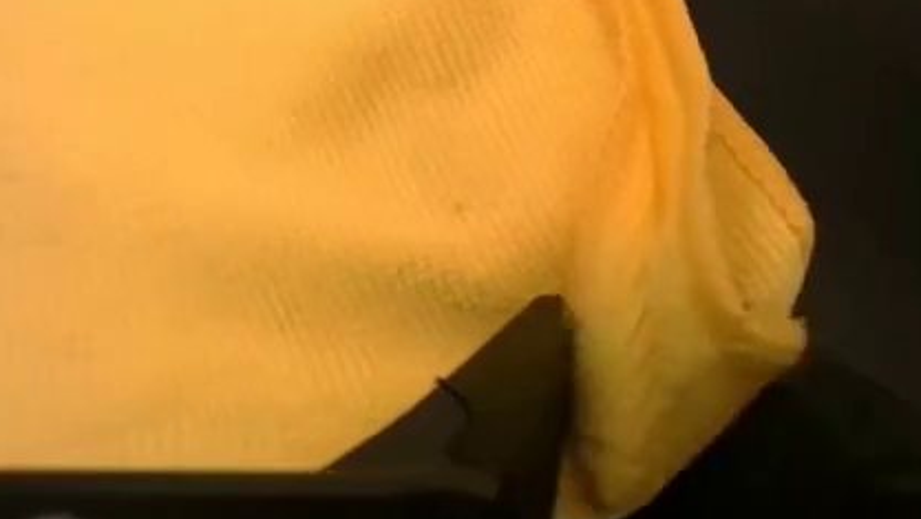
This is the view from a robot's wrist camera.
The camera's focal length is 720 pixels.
**Up or down, going by the wrist camera, to point the end effector at the yellow towel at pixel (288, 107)?**
up

**how much further does the gripper need to advance to be level with the yellow towel
(Unit: centimeters)**
2.8 centimetres

**Should the end effector go left or right so it's aligned with the yellow towel?**
left

